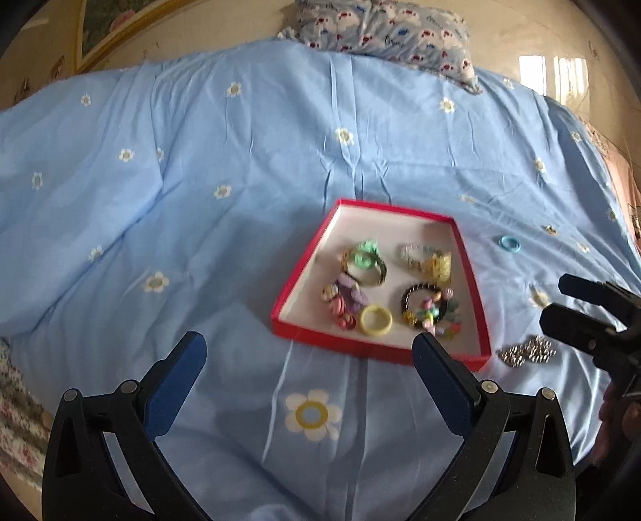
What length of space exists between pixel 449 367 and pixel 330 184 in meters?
0.508

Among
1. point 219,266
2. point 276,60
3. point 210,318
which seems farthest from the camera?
point 276,60

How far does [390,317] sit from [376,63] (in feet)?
2.131

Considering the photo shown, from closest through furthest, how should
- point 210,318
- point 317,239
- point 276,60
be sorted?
point 210,318
point 317,239
point 276,60

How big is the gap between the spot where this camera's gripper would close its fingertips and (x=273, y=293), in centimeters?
16.3

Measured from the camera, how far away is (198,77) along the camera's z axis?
0.519 meters

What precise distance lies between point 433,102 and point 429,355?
2.229 ft

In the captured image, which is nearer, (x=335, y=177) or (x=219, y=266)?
(x=219, y=266)

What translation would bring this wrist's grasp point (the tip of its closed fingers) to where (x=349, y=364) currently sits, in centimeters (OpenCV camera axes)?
(3.6, 5.5, 7.6)

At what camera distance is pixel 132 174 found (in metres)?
0.531

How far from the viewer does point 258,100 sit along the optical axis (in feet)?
1.718

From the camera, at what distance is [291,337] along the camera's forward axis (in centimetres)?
22.6

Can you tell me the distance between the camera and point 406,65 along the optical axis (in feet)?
1.575

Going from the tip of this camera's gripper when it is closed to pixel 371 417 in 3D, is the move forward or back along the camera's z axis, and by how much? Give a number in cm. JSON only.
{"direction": "forward", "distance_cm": 3.2}

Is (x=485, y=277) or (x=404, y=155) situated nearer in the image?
(x=485, y=277)

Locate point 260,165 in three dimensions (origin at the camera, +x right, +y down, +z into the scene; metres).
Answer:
(-0.119, -0.242, 0.566)

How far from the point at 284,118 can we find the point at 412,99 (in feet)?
1.111

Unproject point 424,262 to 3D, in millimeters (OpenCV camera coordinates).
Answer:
(150, -2, 297)

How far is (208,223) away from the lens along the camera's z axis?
18.48 inches

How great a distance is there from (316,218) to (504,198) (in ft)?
1.523

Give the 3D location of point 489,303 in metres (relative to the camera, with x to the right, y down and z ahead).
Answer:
(0.218, 0.048, 0.238)

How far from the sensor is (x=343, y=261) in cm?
29.5

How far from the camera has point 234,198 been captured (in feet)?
1.782

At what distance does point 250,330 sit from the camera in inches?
9.68

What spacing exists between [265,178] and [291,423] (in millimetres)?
525

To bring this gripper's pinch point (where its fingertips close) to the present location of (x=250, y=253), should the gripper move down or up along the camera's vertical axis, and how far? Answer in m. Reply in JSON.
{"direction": "up", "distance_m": 0.051}
